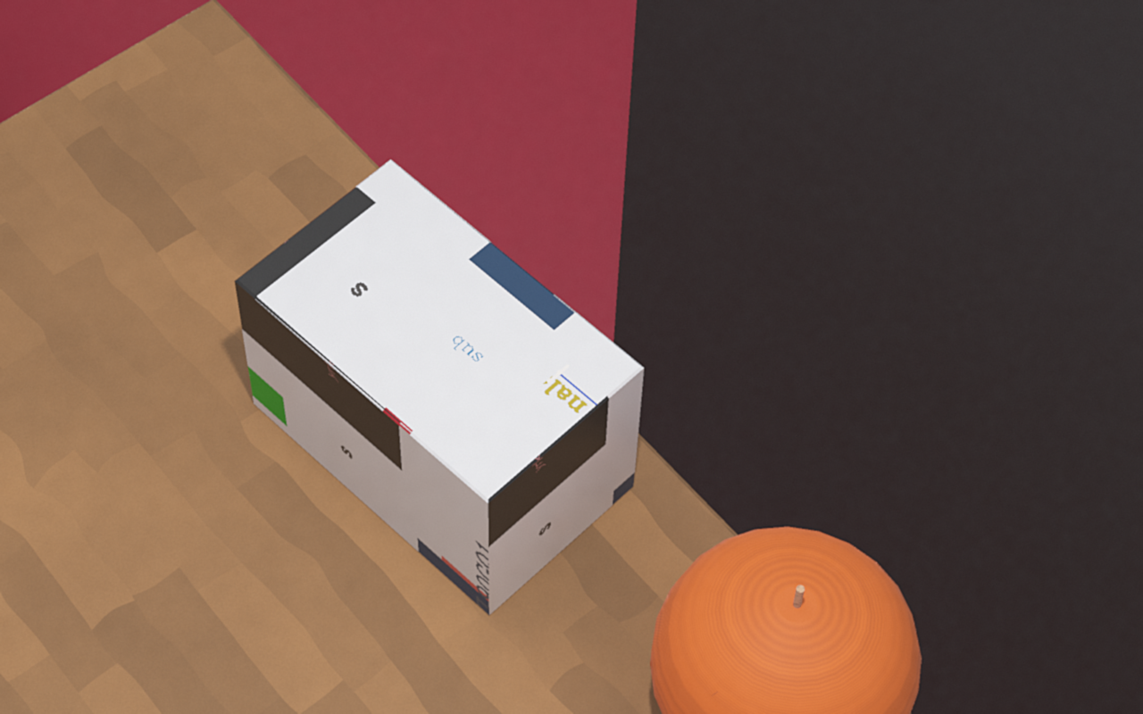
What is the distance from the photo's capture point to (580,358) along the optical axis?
79.9cm

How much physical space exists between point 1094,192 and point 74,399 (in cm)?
40.6

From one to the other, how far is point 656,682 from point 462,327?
12.8 cm

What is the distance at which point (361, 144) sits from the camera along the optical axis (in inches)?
73.42

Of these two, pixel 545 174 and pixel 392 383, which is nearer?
pixel 392 383

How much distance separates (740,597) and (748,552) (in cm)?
1.8

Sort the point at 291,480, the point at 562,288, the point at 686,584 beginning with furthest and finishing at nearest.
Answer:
the point at 562,288, the point at 291,480, the point at 686,584

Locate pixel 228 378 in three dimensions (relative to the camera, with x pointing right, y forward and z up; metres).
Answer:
(-0.120, 0.882, -0.008)

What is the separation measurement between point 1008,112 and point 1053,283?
84mm

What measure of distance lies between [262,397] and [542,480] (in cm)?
12.2

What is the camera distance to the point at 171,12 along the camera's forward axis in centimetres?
192.9

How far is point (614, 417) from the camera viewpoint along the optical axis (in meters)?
0.806

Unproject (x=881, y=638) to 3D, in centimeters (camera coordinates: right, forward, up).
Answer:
(9.3, 75.6, -8.4)

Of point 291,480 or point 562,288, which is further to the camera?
point 562,288

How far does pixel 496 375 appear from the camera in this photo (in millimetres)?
795

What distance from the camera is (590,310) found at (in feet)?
5.874

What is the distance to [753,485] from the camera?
1425 millimetres

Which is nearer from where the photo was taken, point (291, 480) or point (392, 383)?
point (392, 383)

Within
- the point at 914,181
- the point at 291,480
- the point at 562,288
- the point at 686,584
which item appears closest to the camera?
the point at 686,584

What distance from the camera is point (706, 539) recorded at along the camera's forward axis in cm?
85.2

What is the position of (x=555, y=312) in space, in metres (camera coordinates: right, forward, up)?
(-0.005, 0.808, 0.014)

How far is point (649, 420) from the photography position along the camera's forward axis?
58.85 inches

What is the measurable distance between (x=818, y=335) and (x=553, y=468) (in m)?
0.485
